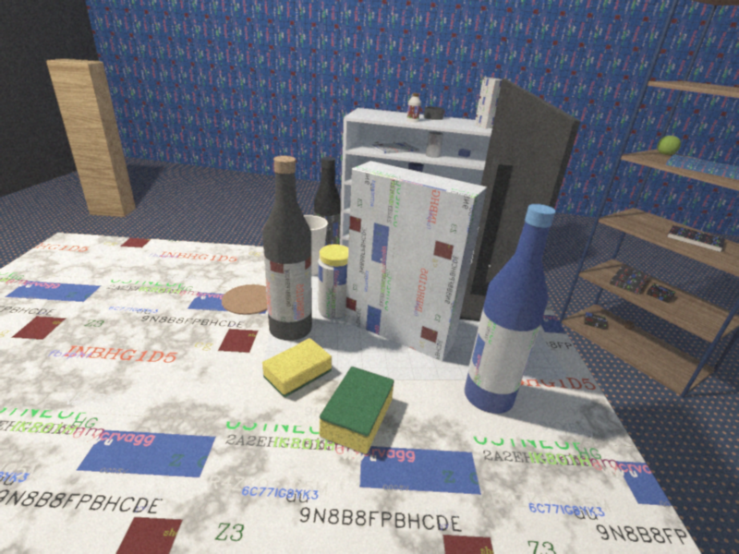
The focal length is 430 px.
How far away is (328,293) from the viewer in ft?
2.50

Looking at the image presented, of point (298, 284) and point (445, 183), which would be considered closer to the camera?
point (445, 183)

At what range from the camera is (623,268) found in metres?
1.92

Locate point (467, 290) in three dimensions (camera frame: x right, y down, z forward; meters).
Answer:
(0.206, 0.028, 0.895)

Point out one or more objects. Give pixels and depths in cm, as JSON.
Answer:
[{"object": "box", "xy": [410, 254], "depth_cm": 65.5}, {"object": "monitor", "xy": [515, 181], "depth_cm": 71.8}, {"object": "sponge", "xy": [357, 409], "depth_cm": 55.9}, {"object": "bottle", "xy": [287, 259], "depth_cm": 65.2}]

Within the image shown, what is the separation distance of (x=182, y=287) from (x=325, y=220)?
12.54 inches

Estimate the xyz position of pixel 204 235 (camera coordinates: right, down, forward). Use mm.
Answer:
(-999, -249, 2588)

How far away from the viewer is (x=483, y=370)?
59.5cm

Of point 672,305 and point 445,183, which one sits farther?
point 672,305

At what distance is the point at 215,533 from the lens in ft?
1.48

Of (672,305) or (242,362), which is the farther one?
(672,305)

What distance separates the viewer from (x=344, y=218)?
2.28 m

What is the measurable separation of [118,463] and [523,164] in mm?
702

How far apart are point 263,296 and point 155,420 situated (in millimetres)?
316

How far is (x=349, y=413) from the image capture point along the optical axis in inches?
21.77

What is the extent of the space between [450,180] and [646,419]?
1.43 m

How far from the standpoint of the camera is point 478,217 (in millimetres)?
623

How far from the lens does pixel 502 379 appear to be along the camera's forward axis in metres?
0.59
